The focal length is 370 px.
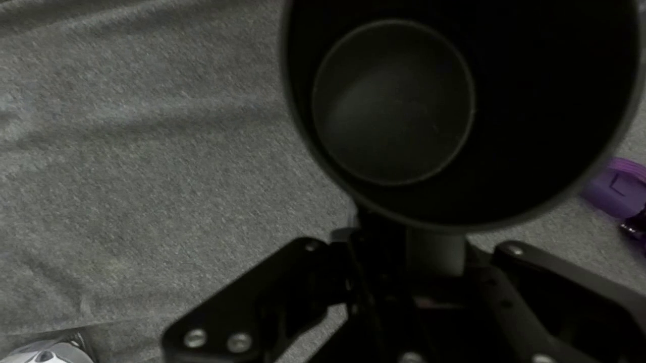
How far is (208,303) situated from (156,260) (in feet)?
0.791

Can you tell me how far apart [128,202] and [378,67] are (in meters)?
0.237

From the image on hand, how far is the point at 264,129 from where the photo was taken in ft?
1.004

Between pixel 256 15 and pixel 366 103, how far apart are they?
183mm

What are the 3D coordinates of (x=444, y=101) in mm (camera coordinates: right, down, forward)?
(52, -36, 160)

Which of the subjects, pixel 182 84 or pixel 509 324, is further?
pixel 182 84

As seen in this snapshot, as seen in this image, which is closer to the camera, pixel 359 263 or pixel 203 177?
pixel 359 263

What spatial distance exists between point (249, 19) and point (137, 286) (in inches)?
9.29

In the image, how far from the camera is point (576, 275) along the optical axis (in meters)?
0.107

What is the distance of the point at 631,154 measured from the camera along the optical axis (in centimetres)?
34.7

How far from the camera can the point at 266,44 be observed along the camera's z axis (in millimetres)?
299

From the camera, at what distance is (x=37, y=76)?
281 mm

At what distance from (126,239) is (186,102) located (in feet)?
0.399

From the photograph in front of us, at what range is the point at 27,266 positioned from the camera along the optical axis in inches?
11.55

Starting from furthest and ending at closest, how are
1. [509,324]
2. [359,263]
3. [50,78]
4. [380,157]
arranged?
[50,78] → [380,157] → [359,263] → [509,324]

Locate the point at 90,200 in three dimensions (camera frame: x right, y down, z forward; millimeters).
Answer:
(-186, 14, 294)

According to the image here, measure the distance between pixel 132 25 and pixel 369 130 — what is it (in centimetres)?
22.9

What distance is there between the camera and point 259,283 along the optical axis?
0.331 ft

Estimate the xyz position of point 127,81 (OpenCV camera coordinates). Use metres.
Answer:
(-0.153, -0.080, 0.289)

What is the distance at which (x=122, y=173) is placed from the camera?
11.63 inches

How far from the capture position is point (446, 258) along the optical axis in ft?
0.378

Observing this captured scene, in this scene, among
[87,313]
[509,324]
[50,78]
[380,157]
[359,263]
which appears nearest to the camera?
[509,324]

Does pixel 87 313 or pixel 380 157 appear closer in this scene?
pixel 380 157
